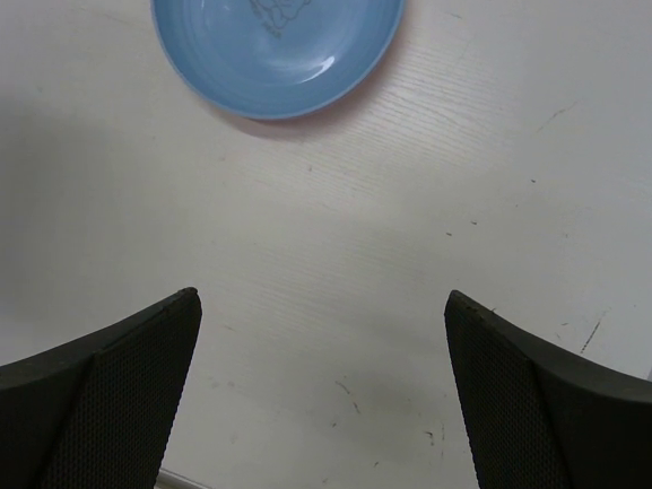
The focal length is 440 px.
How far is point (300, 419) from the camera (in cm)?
39.9
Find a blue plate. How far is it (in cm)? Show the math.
Position in the image: (268, 44)
Opposite edges: (163, 45), (388, 45)
Size in pixels = 388 - 163 = 225 px
Physical size ≈ 17.9 cm
Depth = focal length · physical size / size in pixels = 440 · 17.9 / 225 = 35.0 cm
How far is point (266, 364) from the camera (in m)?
0.397
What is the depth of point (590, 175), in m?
0.347
